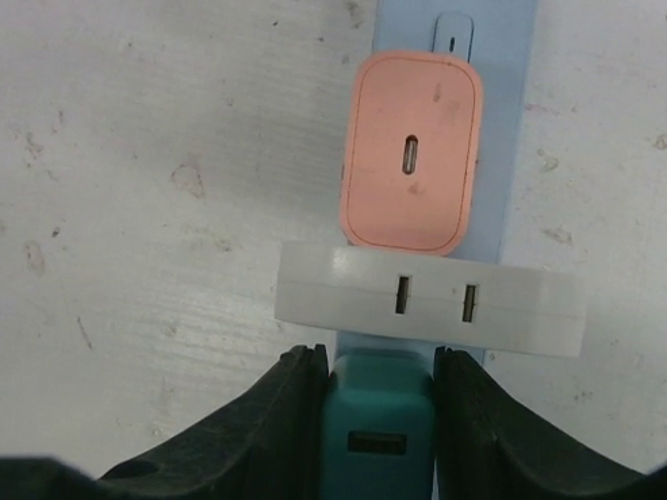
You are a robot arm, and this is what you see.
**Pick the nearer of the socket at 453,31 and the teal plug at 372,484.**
teal plug

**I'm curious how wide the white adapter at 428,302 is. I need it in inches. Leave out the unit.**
0.6

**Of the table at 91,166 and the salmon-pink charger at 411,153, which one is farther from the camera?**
table

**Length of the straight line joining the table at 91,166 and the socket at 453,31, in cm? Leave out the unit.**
12.5

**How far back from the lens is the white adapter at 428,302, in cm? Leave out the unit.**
11.2

